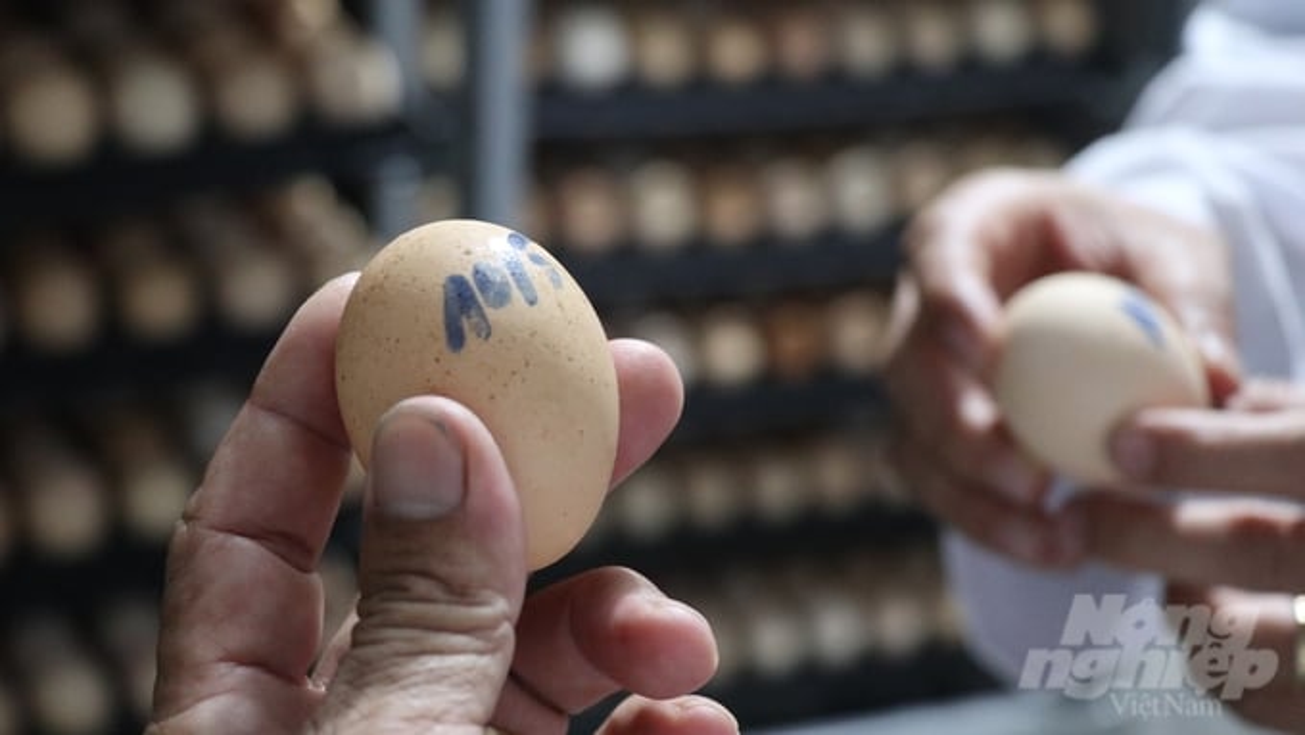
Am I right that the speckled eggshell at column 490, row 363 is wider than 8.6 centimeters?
no
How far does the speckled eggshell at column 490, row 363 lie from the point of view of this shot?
Depth: 35.1 centimeters.
